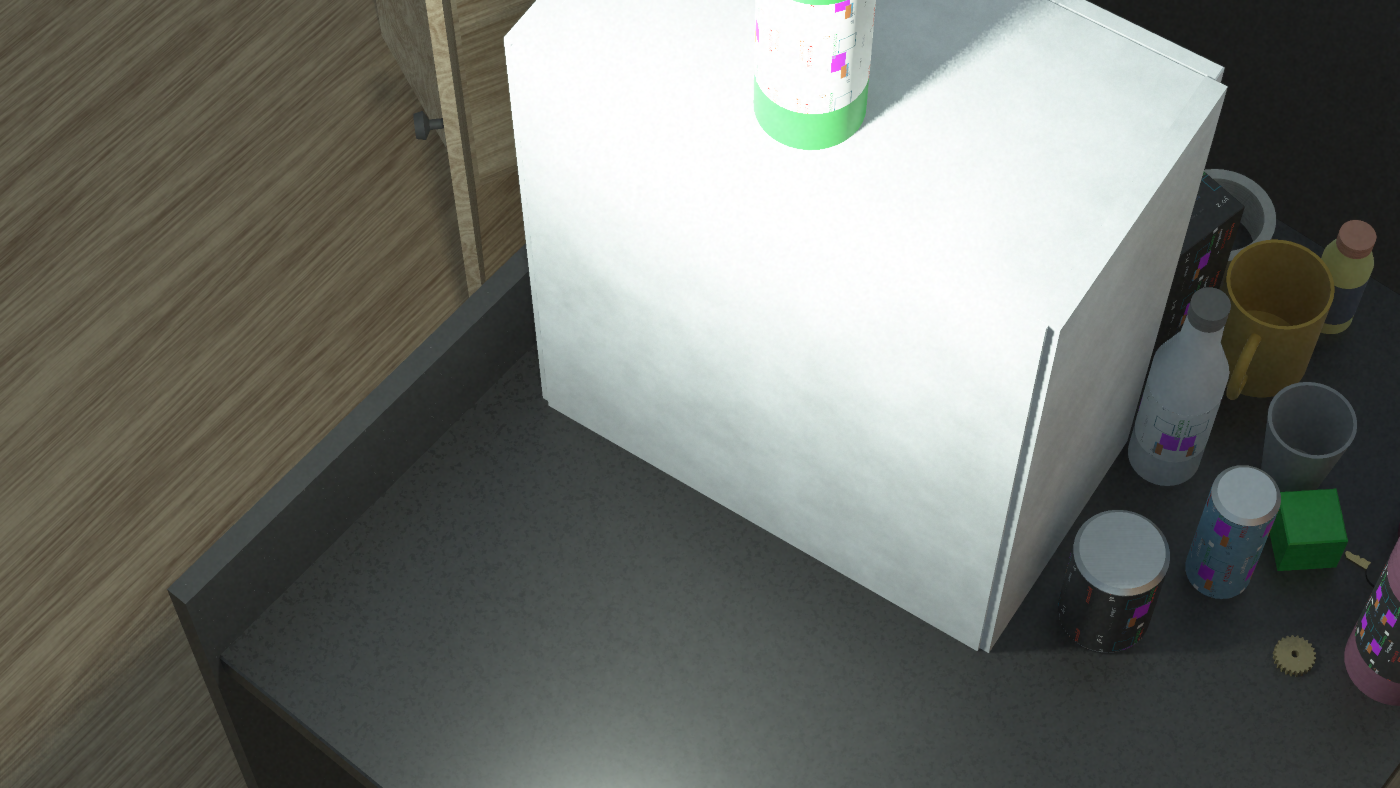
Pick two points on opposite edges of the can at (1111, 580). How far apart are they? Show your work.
True span ≈ 7.2 cm
Edge pixels: (1068, 566), (1158, 596)
Span in pixels = √((1158 − 1068)² + (596 − 566)²) = 95 px
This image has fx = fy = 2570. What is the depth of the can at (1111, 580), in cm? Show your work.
Distance = focal length × true span ÷ span in pixels = 2570 × 7.2 ÷ 95 = 194.8 cm
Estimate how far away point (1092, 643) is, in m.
2.03
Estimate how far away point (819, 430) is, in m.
1.91
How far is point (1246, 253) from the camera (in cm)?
211.4
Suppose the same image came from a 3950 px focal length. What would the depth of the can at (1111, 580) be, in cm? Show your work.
Distance = focal length × true span ÷ span in pixels = 3950 × 7.2 ÷ 95 = 299.4 cm
